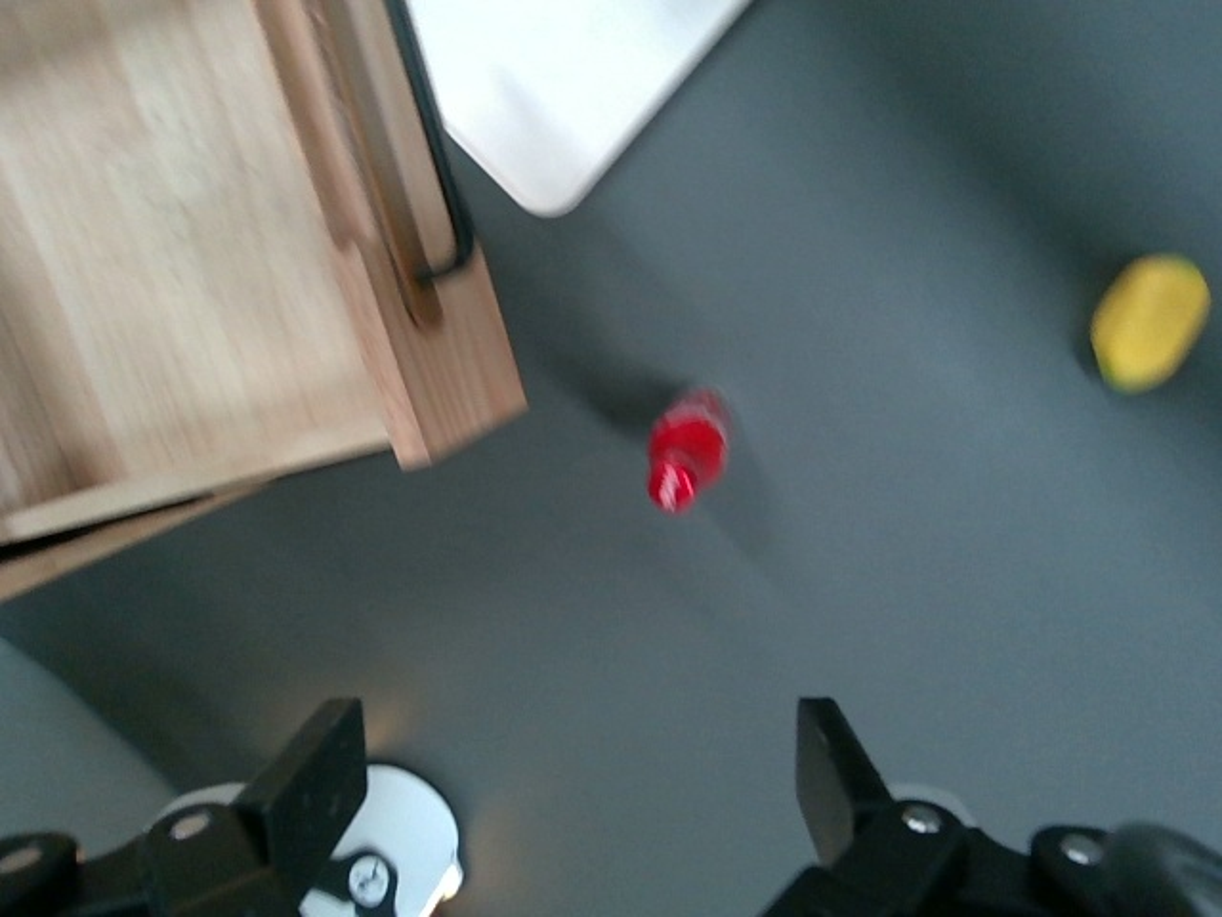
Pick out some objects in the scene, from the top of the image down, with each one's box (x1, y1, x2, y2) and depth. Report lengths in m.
- wooden drawer box: [0, 0, 525, 546], 0.412 m
- white tray: [409, 0, 750, 216], 0.556 m
- yellow object: [1090, 254, 1211, 394], 0.480 m
- red bottle: [647, 390, 729, 514], 0.468 m

